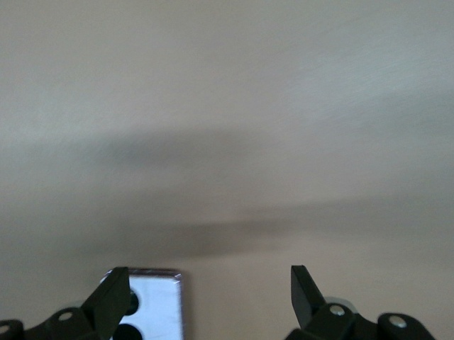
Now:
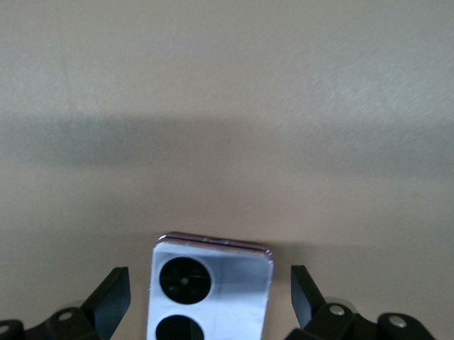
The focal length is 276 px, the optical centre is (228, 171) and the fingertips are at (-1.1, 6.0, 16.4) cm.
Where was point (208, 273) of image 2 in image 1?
[138, 293]
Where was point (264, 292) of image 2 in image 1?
[176, 302]
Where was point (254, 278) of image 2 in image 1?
[167, 294]
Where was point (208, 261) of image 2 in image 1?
[137, 285]
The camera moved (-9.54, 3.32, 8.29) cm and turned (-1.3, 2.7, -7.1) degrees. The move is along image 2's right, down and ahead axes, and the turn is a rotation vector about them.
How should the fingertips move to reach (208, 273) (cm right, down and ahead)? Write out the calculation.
Match in image 1: (138, 293)
Lens distortion: small
Without the rotation = (138, 293) rotated by (1.3, -2.7, 7.1) degrees = (110, 275)
Disparity in x = 110 − 208 = -98 px
Pixels from centre = 110 − 228 = -118 px
Depth = (focal length × move right − pixels from centre × move ahead) ÷ disparity = (276 × (-9.54) − (-118) × 8.29) ÷ (-98) = (-2633.04 − (-978.22)) ÷ (-98) = -1654.82 ÷ (-98) = 16.9 cm
Right of the camera = (x − centre x) × depth ÷ focal length = (208 − 228) × 16.9 ÷ 276 = -1.2 cm
Down from the camera = (y − centre y) × depth ÷ focal length = (273 − 171) × 16.9 ÷ 276 = 6.2 cm
From the fingertips = (right, down, depth) − fingertips = (-1.2, 6.2, 16.9) − (-1.1, 6.0, 16.4) = (-0.1, 0.2, 0.5) cm
If I closed now, would that point be between the fingertips? yes
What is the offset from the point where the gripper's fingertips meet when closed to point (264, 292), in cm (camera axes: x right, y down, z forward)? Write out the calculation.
Match in image 1: (176, 302)
Lens distortion: small
Without the rotation = (176, 302) rotated by (1.3, -2.7, 7.1) degrees = (148, 288)
Disparity in x = 148 − 264 = -116 px
Pixels from centre = 148 − 228 = -80 px
Depth = (focal length × move right − pixels from centre × move ahead) ÷ disparity = (276 × (-9.54) − (-80) × 8.29) ÷ (-116) = (-2633.04 − (-663.2)) ÷ (-116) = -1969.84 ÷ (-116) = 17.0 cm
Right of the camera = (x − centre x) × depth ÷ focal length = (264 − 228) × 17.0 ÷ 276 = 2.2 cm
Down from the camera = (y − centre y) × depth ÷ focal length = (292 − 171) × 17.0 ÷ 276 = 7.5 cm
From the fingertips = (right, down, depth) − fingertips = (2.2, 7.5, 17.0) − (-1.1, 6.0, 16.4) = (3.3, 1.5, 0.6) cm
If I closed now, would that point be between the fingertips? maybe
